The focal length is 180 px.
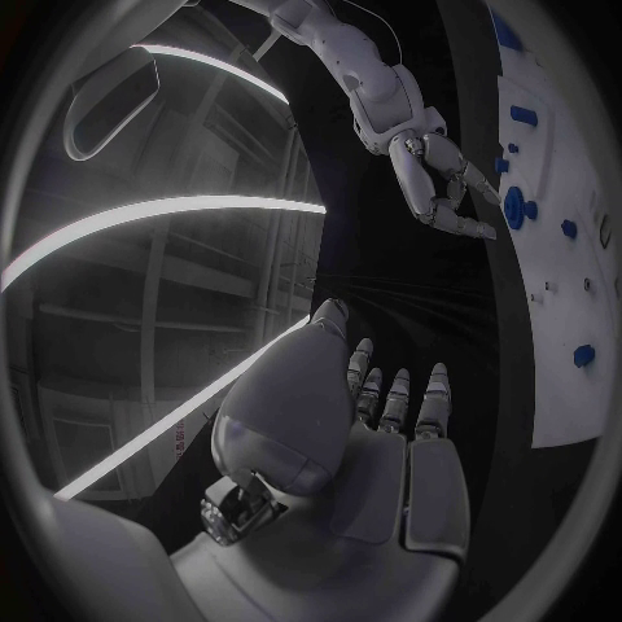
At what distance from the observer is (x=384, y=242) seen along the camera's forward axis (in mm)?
1242

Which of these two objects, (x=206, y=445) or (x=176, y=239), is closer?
(x=206, y=445)

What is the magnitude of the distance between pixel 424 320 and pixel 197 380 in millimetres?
2772

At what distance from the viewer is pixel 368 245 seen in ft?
4.411

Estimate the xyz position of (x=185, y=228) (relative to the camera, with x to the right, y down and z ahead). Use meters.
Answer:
(-1.650, -0.858, 1.803)

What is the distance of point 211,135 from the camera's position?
1.853 m

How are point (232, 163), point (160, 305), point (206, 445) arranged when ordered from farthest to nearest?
point (232, 163) > point (160, 305) > point (206, 445)

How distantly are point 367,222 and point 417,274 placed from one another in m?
0.523

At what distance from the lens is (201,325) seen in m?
2.028

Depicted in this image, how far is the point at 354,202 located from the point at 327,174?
13.22 inches

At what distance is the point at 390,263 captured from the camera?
1.227 metres

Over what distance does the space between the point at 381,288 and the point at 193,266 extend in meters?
2.075

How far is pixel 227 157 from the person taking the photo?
208.4cm

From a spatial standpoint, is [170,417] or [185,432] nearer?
[170,417]

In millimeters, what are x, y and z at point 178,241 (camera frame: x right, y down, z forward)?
(-1715, -710, 1749)

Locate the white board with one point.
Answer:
[570, 351]

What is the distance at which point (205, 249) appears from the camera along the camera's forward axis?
6.495ft

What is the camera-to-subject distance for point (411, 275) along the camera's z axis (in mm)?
1124
